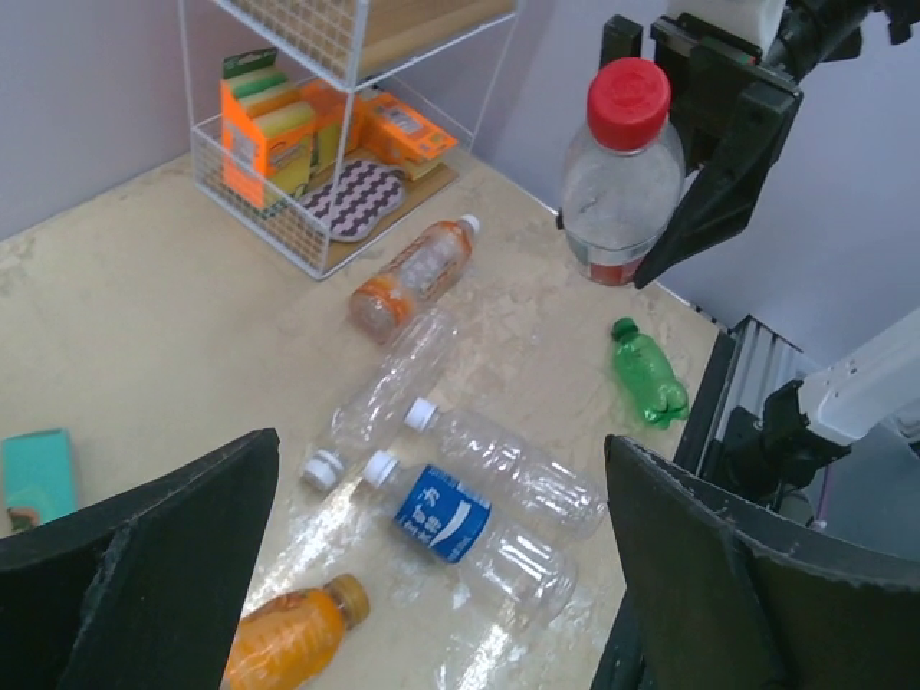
Measured against the claw, the teal box at [39, 492] lies left.
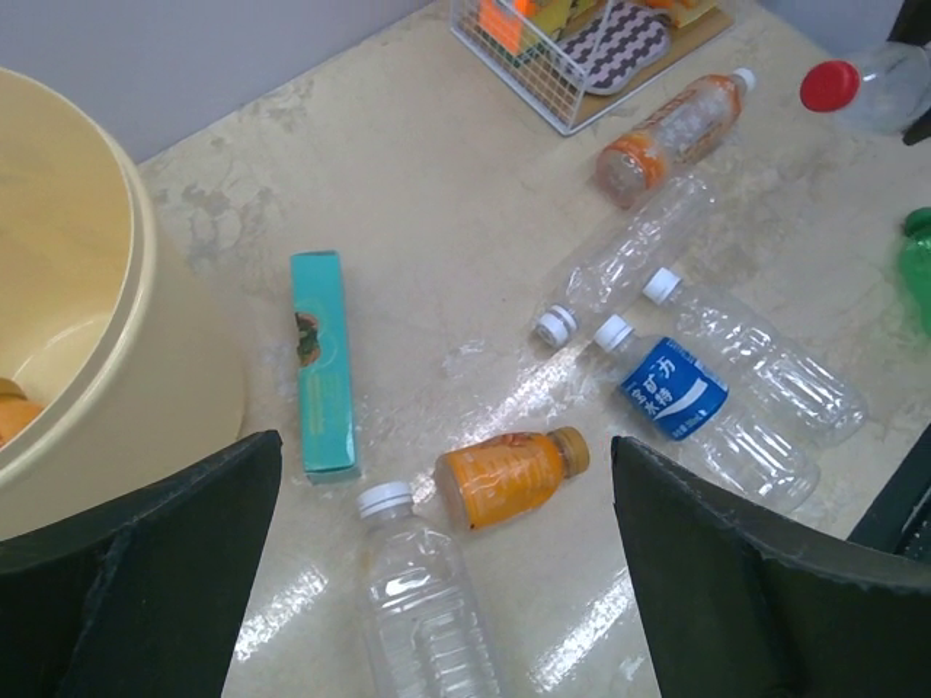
Measured against the claw, the pale yellow bin at [114, 338] lies left.
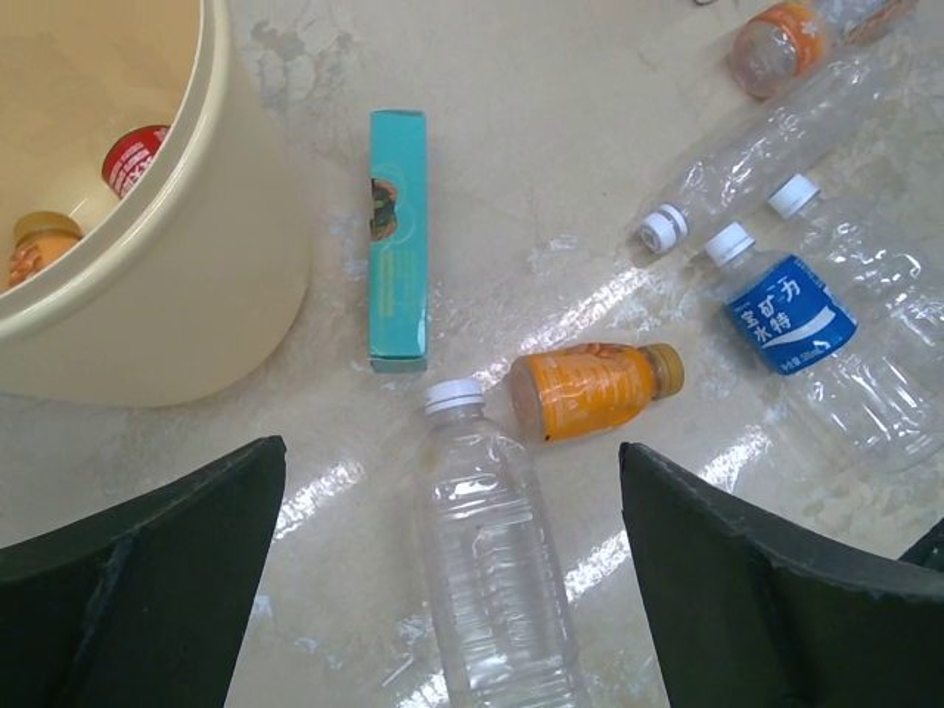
Measured against the claw, the yellow bin at [179, 291] lies left.
